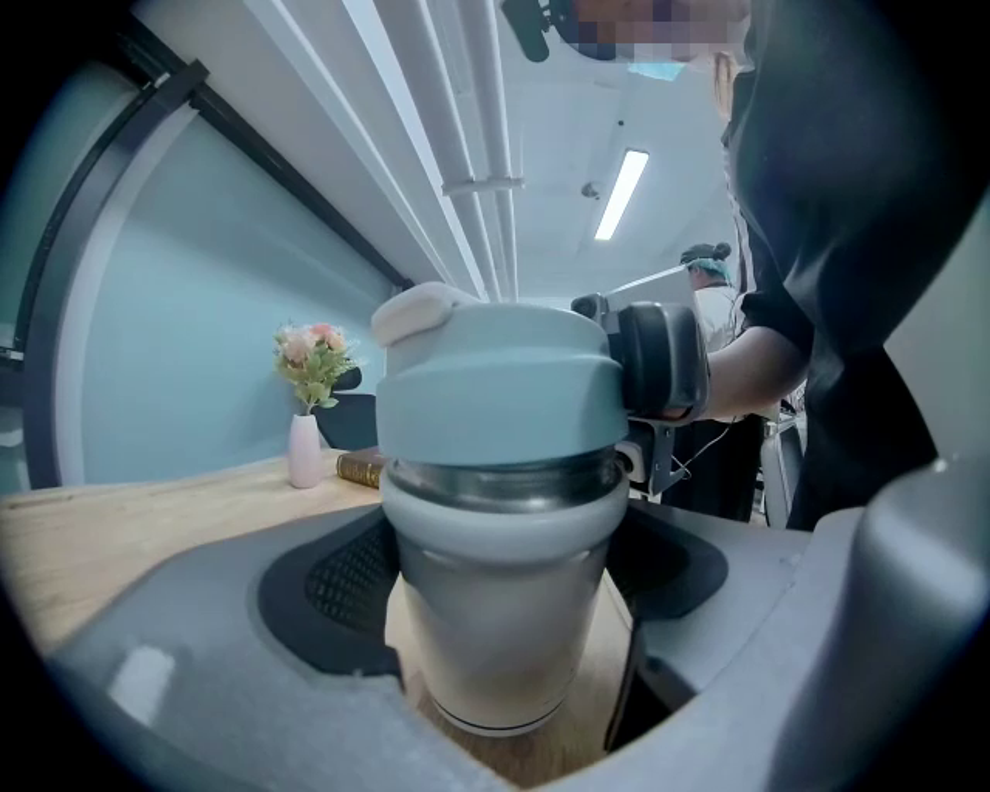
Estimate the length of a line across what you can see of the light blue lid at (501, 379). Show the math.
Actual size ≈ 3.8 cm
Opposite edges: (501, 303), (501, 463)
Size in the image = 463 - 303 = 160 px
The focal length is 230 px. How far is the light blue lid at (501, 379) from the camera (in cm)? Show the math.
Depth = focal length · actual size / size in the image = 230 · 3.8 / 160 = 5.5 cm
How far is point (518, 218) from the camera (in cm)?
263.1
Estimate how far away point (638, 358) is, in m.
0.064
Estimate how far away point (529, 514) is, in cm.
6.5
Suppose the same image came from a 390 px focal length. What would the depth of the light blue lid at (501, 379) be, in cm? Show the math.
Depth = focal length · actual size / size in the image = 390 · 3.8 / 160 = 9.3 cm
